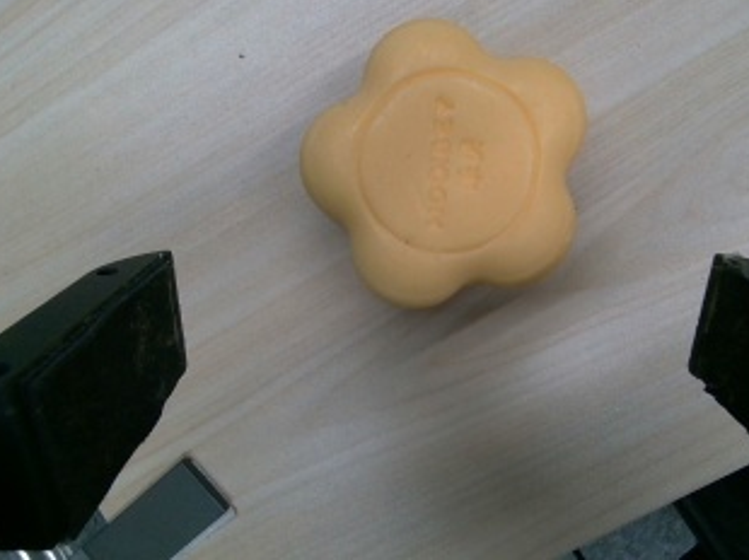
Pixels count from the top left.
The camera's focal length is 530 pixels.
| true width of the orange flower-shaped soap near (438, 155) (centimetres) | 6.0 |
